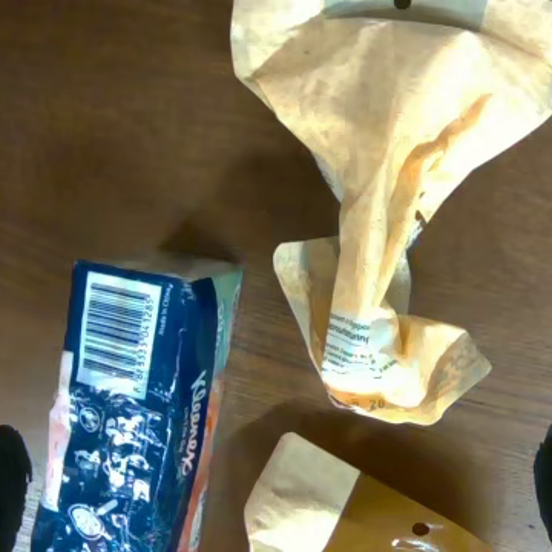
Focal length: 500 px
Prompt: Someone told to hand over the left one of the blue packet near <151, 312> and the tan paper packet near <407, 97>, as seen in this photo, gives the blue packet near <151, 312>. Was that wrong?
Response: no

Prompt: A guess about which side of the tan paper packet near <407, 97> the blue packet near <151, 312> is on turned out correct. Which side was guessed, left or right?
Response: left

